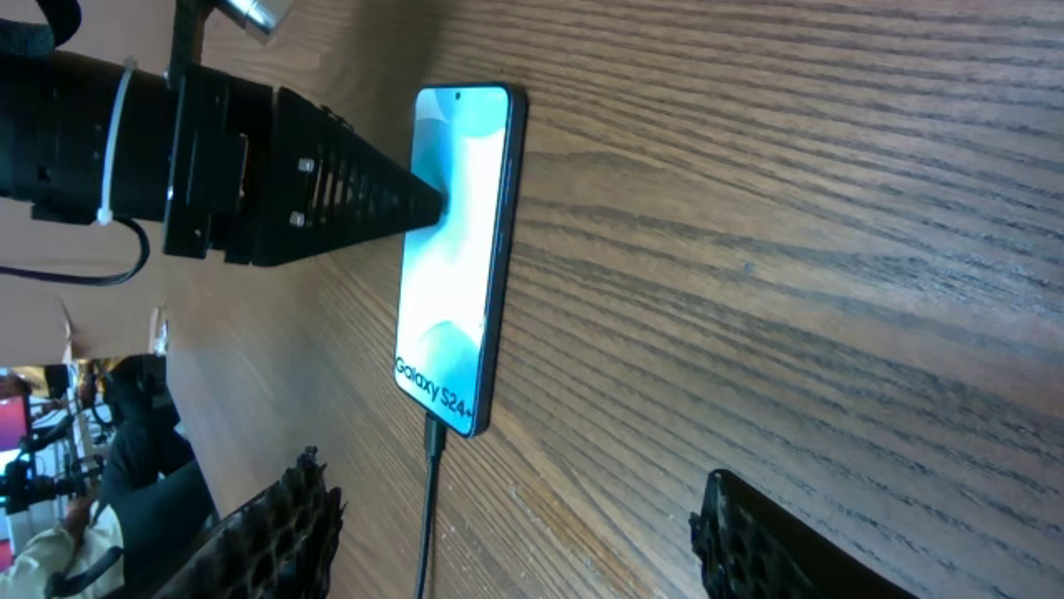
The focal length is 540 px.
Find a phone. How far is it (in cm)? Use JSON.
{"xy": [471, 115], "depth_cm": 23.2}
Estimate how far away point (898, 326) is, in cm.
13.1
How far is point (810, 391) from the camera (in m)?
0.15
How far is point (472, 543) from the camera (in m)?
0.27
